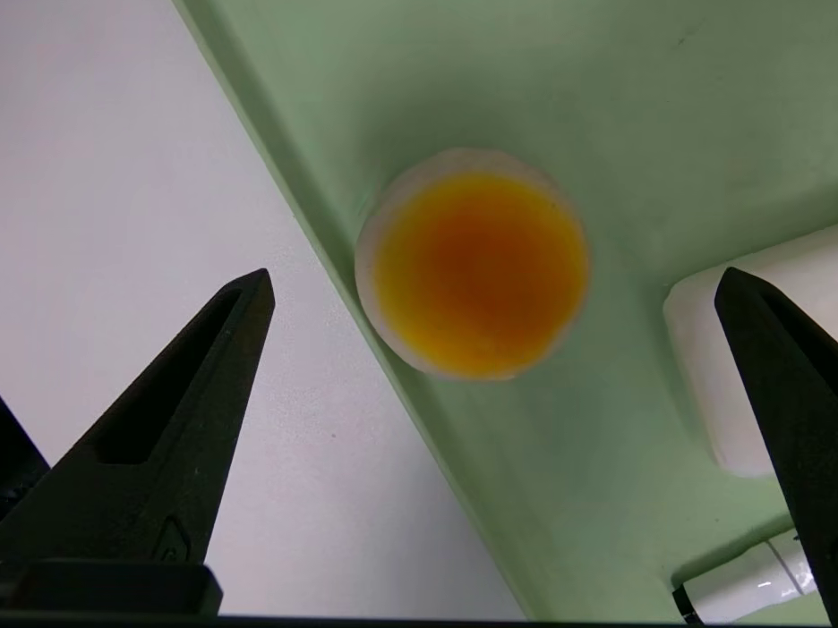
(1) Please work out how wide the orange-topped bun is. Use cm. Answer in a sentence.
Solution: Measured across, the orange-topped bun comes to 6.1cm.
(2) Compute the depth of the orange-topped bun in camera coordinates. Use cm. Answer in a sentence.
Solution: The distance from the camera to the orange-topped bun is 14.9cm.
